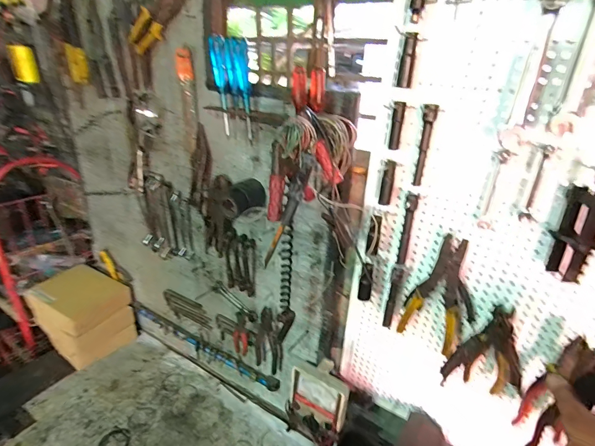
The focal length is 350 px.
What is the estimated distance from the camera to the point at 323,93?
60.9 centimetres

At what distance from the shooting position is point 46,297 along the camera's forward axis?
120.4 centimetres

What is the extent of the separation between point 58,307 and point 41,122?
2.158 feet

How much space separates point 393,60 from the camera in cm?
57.1

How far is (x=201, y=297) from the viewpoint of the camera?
1051 millimetres

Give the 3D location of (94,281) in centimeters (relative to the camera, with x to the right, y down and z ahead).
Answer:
(-71.7, 20.8, 124.8)

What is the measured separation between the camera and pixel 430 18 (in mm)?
519

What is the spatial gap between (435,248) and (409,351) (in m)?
0.266

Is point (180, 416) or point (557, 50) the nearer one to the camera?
point (557, 50)

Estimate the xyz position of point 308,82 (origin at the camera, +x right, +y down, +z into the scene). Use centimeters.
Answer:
(2.0, -24.4, 61.4)

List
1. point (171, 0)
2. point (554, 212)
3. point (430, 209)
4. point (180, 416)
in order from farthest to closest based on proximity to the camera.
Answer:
point (180, 416) > point (171, 0) > point (430, 209) > point (554, 212)

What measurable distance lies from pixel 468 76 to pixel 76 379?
1418 millimetres

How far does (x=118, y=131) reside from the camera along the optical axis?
105.9 centimetres

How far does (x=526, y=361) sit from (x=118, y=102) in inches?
45.15

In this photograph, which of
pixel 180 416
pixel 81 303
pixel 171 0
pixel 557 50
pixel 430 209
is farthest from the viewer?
pixel 81 303

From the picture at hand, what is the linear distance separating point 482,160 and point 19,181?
4.905 feet

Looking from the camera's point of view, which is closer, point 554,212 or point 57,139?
point 554,212

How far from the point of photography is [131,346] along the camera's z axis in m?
1.304

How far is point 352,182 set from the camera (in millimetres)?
687

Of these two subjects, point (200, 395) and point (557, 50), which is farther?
point (200, 395)

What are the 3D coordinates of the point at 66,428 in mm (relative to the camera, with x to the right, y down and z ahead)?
(-672, 596, 1027)

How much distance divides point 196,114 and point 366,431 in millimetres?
905

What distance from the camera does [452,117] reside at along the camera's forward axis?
0.548 metres
